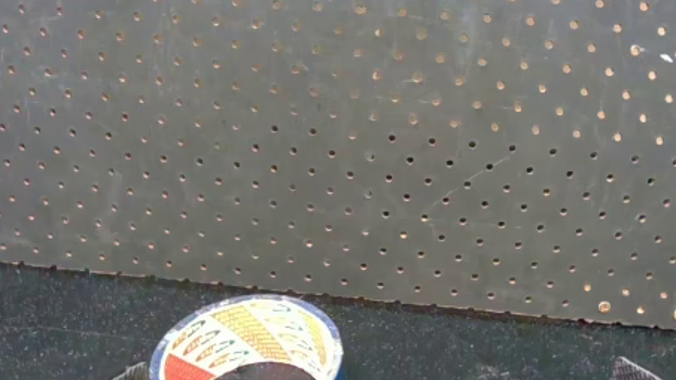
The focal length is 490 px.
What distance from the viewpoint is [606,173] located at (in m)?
0.297

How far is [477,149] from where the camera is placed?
0.309m

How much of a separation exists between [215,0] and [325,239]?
6.63 inches

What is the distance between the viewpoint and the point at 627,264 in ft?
1.009

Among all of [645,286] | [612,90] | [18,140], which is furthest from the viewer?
[18,140]

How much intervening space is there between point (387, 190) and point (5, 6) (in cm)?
27.8

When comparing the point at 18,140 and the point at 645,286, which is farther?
the point at 18,140

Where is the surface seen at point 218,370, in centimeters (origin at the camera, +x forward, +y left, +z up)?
(28.4, 6.9, -10.5)

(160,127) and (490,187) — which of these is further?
(160,127)

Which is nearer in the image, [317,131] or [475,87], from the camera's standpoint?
[475,87]

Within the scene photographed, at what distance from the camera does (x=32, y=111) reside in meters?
0.363

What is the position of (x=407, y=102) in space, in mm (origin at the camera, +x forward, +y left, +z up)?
(310, -45, 55)

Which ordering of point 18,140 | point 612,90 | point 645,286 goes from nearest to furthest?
point 612,90
point 645,286
point 18,140

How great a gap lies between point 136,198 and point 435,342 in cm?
23.5

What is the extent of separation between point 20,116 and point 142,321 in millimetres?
169

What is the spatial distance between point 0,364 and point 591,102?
1.287 feet

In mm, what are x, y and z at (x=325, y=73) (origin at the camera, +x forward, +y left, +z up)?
(316, 7, 73)

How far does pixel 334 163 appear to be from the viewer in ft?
1.081

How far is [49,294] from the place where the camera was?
35.9cm

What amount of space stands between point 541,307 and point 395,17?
0.217 metres

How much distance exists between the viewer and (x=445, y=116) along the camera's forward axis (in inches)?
12.11

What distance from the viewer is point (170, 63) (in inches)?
13.15

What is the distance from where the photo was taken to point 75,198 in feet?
1.232
